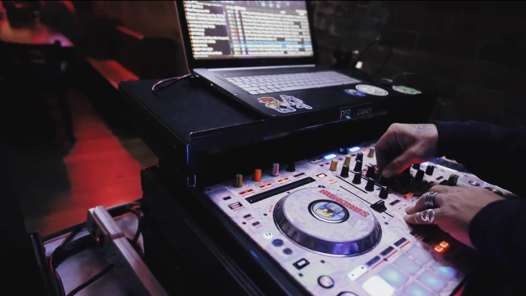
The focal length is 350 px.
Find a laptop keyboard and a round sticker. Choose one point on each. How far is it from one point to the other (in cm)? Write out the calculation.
Laptop keyboard: pixel (290, 81), depth: about 80.7 cm
Round sticker: pixel (328, 211), depth: about 53.7 cm
Difference across the image: about 25.2 cm
Depth difference = 80.7 - 53.7 = 27.0 cm
Straight-line distance = sqrt(difference across the image^2 + depth difference^2) = sqrt(25.2^2 + 27.0^2) = 36.9 cm
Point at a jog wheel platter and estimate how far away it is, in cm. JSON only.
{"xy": [327, 221], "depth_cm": 51.1}
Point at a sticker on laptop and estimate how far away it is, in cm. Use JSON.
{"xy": [276, 105], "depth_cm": 63.9}
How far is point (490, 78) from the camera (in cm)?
103.8
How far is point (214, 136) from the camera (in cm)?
53.8
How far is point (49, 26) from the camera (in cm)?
114.9
